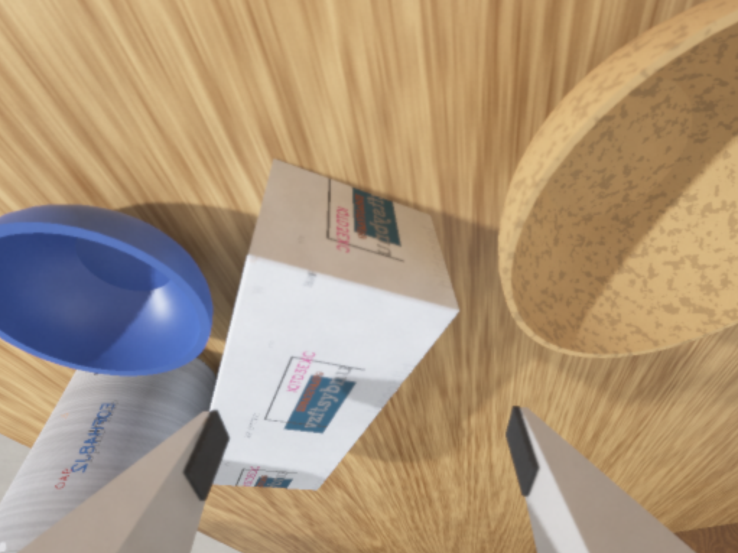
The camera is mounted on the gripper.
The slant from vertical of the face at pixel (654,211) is 45 degrees.
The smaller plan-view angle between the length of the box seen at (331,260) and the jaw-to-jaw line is 65 degrees.
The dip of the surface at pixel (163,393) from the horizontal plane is 90 degrees.
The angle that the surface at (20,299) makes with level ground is 69 degrees.
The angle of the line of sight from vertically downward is 41 degrees.
